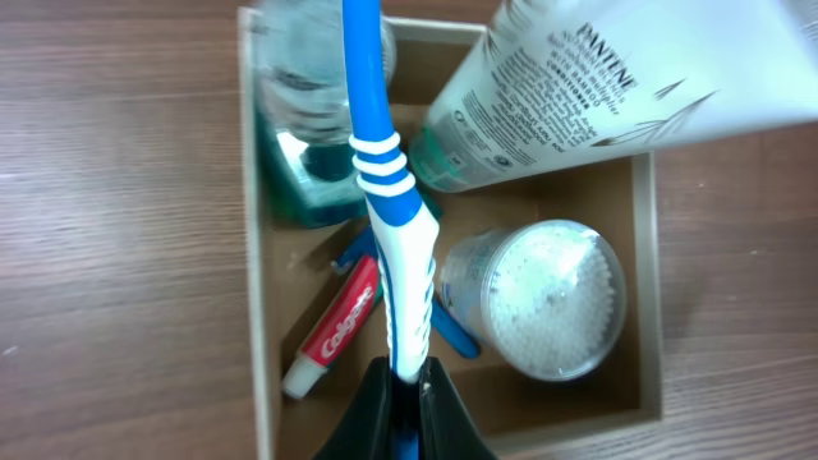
What's the grasp width for the container seen at 532,279 (centimetres)?
Answer: approx. 9.1 centimeters
The tube seen at 597,81 and the container seen at 532,279: which is further from the camera?
Answer: the container
